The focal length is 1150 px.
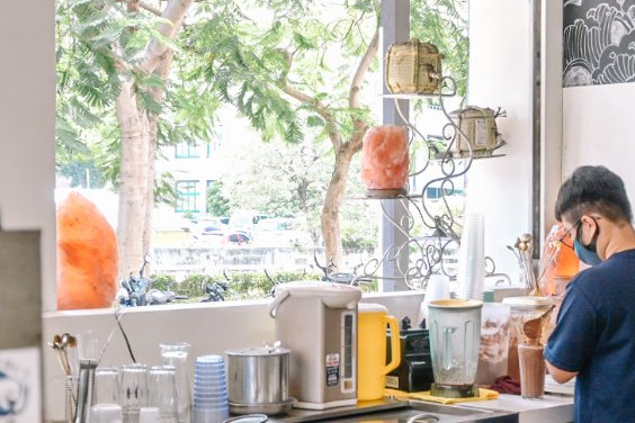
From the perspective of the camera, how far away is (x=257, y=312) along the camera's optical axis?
3.48m

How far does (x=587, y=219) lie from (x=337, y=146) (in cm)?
426

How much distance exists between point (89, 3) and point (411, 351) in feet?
11.1

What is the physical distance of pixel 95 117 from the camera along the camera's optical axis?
20.2ft

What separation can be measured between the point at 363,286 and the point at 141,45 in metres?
2.64

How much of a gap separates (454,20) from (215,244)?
2.34 meters

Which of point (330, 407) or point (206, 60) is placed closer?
point (330, 407)

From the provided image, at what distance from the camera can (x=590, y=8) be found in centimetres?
457

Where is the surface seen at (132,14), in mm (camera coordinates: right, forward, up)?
(-1028, 6445, 1095)

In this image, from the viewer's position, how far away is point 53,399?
2943 millimetres

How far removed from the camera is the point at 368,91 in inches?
298

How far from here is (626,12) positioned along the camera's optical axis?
4.45m

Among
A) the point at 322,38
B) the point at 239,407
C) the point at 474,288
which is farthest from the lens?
the point at 322,38

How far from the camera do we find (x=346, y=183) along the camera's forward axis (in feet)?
24.9

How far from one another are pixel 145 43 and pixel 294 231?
70.2 inches

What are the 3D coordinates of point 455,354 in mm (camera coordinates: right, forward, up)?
(414, 3460, -431)

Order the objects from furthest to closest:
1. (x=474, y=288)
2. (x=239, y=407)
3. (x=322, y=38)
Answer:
1. (x=322, y=38)
2. (x=474, y=288)
3. (x=239, y=407)

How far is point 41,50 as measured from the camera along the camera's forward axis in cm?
299

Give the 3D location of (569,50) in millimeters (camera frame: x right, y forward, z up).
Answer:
(995, 4625, 637)

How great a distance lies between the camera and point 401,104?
5360mm

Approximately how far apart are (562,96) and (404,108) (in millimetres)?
1161

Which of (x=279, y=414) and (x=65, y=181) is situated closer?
(x=279, y=414)

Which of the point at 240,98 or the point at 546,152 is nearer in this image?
the point at 546,152
